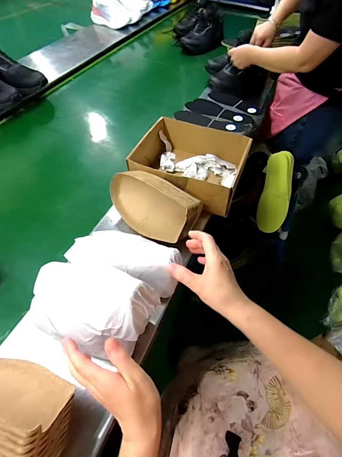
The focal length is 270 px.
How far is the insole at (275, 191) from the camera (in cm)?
99.6
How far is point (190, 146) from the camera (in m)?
0.682
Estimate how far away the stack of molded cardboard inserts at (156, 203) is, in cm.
60.6
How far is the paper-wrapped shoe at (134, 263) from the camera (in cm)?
54.5
